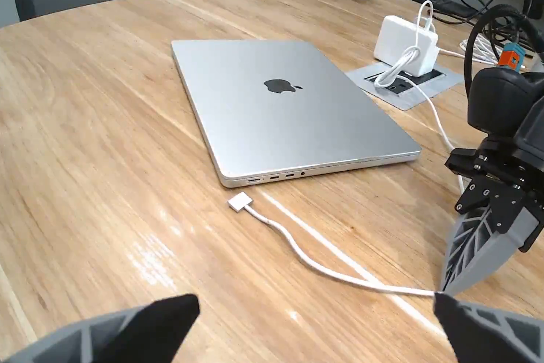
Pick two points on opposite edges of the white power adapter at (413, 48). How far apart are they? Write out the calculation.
True size ≈ 10.3 cm
Edge pixels: (378, 36), (436, 57)
Apparent size = √((436 − 378)² + (57 − 36)²) = 62 px
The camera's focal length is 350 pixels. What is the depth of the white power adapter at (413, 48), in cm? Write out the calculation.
Distance = focal length × true size ÷ apparent size = 350 × 10.3 ÷ 62 = 58.1 cm
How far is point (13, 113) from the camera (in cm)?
32.9
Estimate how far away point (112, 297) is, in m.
0.22
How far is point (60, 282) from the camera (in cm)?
21.6
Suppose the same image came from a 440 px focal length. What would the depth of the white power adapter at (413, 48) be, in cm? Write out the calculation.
Distance = focal length × true size ÷ apparent size = 440 × 10.3 ÷ 62 = 73.1 cm
